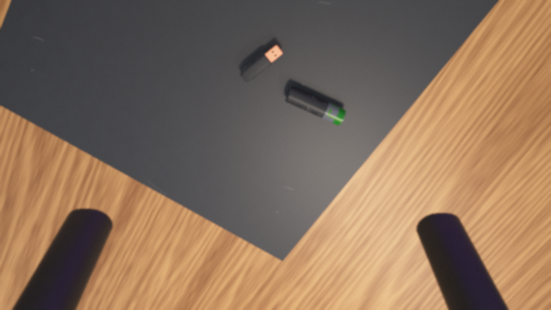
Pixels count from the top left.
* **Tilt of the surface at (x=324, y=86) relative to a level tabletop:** 0°
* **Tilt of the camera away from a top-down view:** 24°
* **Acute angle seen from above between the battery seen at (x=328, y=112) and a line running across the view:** 25°
